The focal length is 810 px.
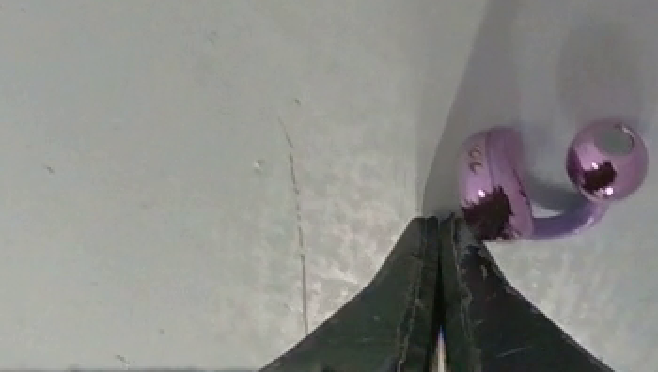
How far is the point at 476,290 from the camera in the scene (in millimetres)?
104

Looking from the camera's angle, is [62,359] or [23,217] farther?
[62,359]

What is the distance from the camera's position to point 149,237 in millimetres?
176

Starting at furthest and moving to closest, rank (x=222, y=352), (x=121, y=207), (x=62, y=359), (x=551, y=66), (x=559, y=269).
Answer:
(x=62, y=359)
(x=222, y=352)
(x=121, y=207)
(x=559, y=269)
(x=551, y=66)

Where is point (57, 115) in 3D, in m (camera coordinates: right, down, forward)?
(-0.051, -0.014, 0.162)

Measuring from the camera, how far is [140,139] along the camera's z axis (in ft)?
0.523

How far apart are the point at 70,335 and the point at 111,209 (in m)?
0.050

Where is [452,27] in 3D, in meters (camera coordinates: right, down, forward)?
(0.019, -0.025, 0.123)

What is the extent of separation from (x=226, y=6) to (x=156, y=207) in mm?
52

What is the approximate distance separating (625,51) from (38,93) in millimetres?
108

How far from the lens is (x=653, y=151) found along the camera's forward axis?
125mm

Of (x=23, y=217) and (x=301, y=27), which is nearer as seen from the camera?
(x=301, y=27)

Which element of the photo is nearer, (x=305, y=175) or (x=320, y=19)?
(x=320, y=19)

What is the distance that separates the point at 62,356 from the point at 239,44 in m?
0.114

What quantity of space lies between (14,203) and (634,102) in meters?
0.131

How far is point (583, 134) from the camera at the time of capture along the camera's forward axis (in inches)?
4.98

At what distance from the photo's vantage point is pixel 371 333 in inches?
3.59

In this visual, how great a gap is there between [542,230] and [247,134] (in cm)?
5.6

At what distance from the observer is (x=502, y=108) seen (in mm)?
129

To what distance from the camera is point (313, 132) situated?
145 millimetres

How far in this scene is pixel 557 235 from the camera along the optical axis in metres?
0.139

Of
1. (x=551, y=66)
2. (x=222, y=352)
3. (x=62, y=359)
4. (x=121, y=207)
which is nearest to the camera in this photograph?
(x=551, y=66)

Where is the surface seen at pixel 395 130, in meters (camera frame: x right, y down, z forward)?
(0.012, -0.010, 0.139)
